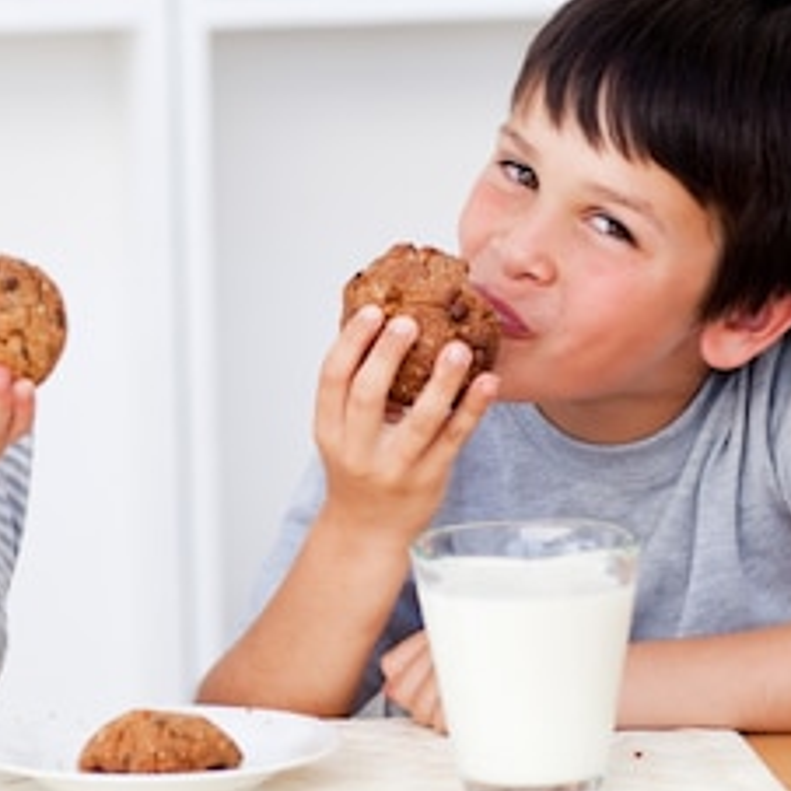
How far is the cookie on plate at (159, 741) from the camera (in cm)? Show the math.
Edge pixels: (78, 753), (243, 753)
Real size ≈ 6.4 cm
Size in pixels = 243 − 78 = 165 px
Focal length ≈ 3130 px
Depth = focal length × real size ÷ size in pixels = 3130 × 6.4 ÷ 165 = 121.4 cm
